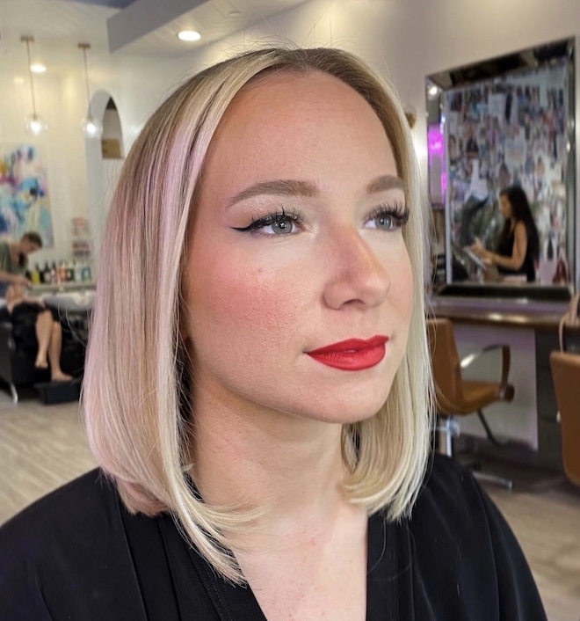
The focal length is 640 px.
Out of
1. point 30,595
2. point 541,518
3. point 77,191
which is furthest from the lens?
point 77,191

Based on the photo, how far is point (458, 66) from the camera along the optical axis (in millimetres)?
3275

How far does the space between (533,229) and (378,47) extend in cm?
136

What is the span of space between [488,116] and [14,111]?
502 cm

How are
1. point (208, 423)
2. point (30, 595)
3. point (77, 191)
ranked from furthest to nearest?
point (77, 191), point (208, 423), point (30, 595)

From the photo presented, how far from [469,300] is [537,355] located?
23.0 inches

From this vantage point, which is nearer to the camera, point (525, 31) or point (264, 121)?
point (264, 121)

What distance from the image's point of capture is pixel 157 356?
28.8 inches

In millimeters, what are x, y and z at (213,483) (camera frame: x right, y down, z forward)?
(-93, 209, 778)

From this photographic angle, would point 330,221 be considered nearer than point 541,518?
Yes

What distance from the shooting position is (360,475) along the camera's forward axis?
90 cm

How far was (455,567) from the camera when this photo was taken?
2.70 ft

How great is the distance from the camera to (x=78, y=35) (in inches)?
221

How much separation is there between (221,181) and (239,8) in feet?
11.7

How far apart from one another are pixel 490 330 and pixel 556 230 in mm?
647

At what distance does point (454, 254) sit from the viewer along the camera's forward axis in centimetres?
350

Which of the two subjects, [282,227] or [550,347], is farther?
[550,347]

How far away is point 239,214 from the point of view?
2.31ft

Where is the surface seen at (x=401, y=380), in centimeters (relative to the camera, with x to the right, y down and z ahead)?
(16, 10, 94)

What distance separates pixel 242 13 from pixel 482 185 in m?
1.83

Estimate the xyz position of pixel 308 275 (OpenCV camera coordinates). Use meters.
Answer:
(0.02, -0.04, 0.68)

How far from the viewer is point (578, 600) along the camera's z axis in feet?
6.86

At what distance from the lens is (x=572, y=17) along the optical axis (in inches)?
110
